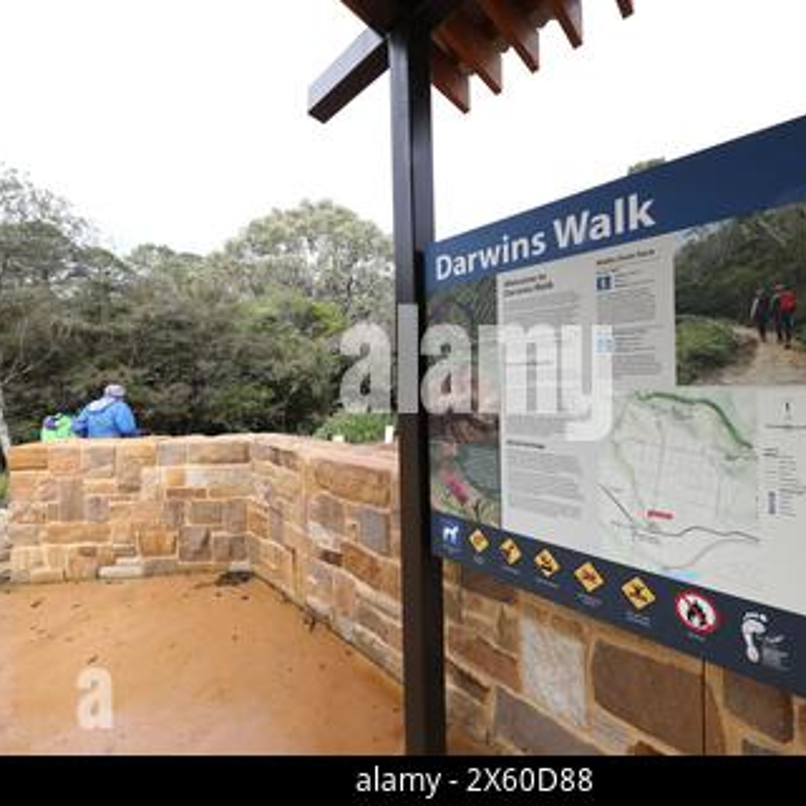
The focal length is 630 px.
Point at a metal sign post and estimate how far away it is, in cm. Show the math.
Pixel: (414, 421)
Edges: (409, 23), (424, 754)
Size in the image = sqrt((424 - 409)**2 + (754 - 23)**2) = 731 px
True size ~ 234.9 cm
Distance = focal length * true size / size in the image = 630 * 234.9 / 731 = 202.4 cm
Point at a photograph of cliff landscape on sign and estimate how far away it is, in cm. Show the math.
Pixel: (467, 426)
Edges: (467, 283), (467, 517)
Size in the image = 517 - 283 = 234 px
True size ~ 70.7 cm
Distance = focal length * true size / size in the image = 630 * 70.7 / 234 = 190.3 cm
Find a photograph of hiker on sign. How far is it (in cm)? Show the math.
Pixel: (749, 300)
Edges: (736, 384), (761, 212)
Size in the image = sqrt((761 - 736)**2 + (384 - 212)**2) = 174 px
True size ~ 35.1 cm
Distance = focal length * true size / size in the image = 630 * 35.1 / 174 = 127.1 cm
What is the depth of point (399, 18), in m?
1.947
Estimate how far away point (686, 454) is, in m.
1.370
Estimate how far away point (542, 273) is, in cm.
164.1
